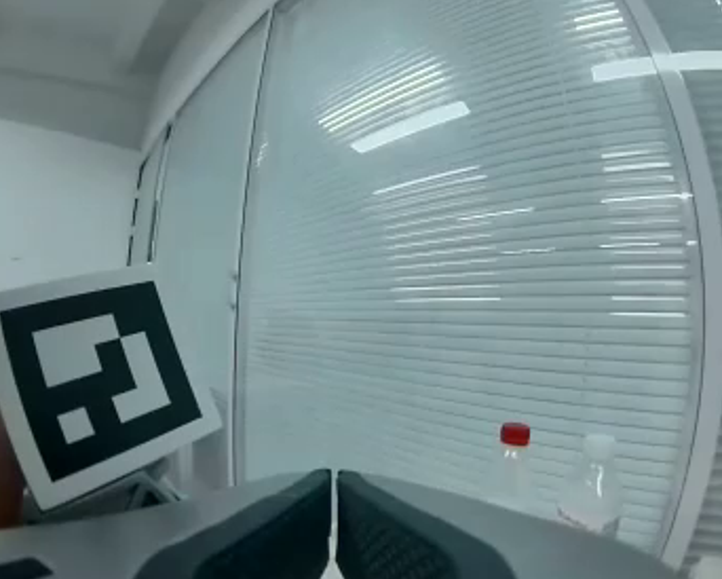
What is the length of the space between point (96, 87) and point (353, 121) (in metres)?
3.131

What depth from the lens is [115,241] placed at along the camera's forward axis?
2.261 meters

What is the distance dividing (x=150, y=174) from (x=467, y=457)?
265.1cm

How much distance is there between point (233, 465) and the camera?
37.92 inches

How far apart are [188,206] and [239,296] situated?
723 millimetres

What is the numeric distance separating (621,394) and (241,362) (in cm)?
96.9

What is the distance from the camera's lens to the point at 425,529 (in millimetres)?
61

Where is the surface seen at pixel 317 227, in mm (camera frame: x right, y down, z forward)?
(-109, -160, 801)

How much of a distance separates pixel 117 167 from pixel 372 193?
282.0 centimetres

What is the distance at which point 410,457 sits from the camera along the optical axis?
56.6cm

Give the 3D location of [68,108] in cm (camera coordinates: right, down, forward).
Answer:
(-254.2, -168.9, 198.4)

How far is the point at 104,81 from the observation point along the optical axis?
7.147 feet

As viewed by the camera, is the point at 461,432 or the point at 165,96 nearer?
the point at 461,432

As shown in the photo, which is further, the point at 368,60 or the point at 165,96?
the point at 165,96

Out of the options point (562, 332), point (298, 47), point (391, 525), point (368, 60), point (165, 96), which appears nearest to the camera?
point (391, 525)

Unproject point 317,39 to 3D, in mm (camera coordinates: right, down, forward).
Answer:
(-126, -832, 912)

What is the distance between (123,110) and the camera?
2316mm

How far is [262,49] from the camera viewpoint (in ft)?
3.660

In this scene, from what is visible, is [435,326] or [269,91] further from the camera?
[269,91]

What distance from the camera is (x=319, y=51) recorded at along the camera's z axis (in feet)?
2.932

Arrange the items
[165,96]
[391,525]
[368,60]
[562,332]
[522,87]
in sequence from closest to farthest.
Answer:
1. [391,525]
2. [562,332]
3. [522,87]
4. [368,60]
5. [165,96]

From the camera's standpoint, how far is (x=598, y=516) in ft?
0.762

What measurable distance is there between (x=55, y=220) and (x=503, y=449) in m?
3.201
